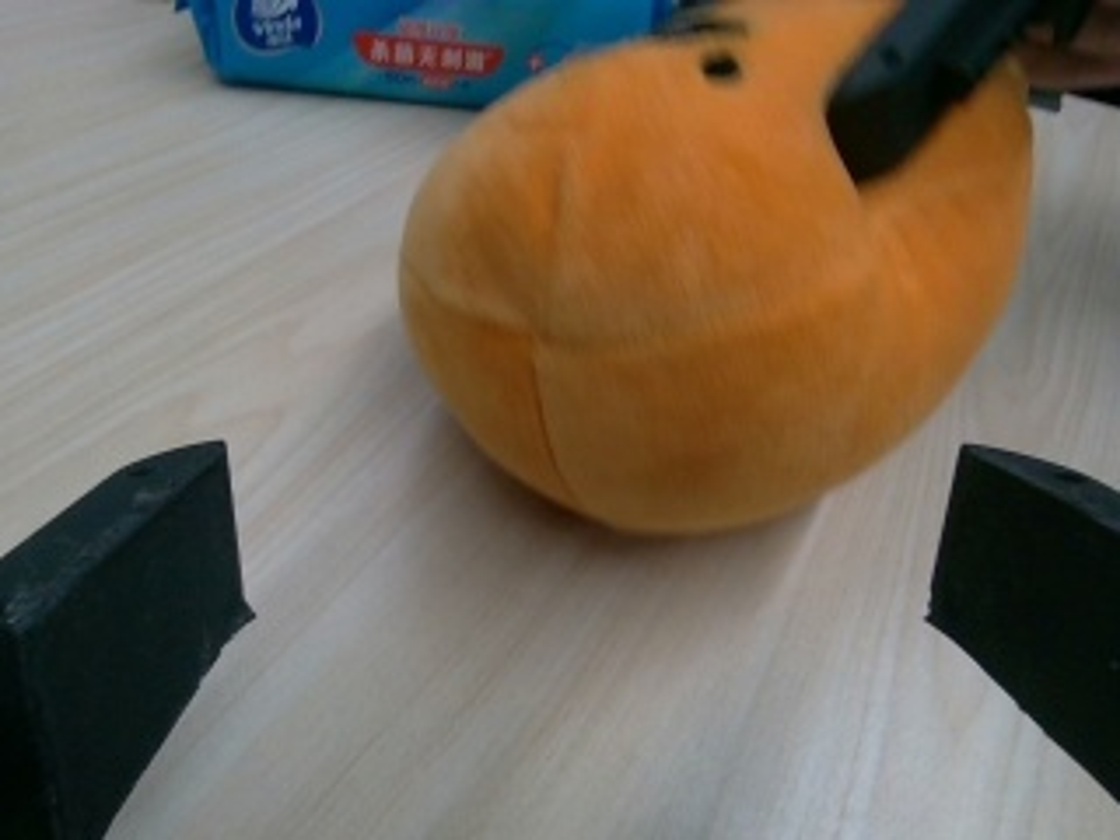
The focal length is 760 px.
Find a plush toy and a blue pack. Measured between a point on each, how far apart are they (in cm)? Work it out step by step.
Plush toy: at (701, 313), depth: about 12.4 cm
Blue pack: at (418, 50), depth: about 31.1 cm
Offset in the image plane: about 15.2 cm
Depth offset = 31.1 - 12.4 = 18.7 cm
Total distance = sqrt(offset in the image plane^2 + depth offset^2) = sqrt(15.2^2 + 18.7^2) = 24.1 cm
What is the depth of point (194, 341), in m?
0.21
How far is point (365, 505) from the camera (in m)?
0.18
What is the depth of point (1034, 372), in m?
0.24
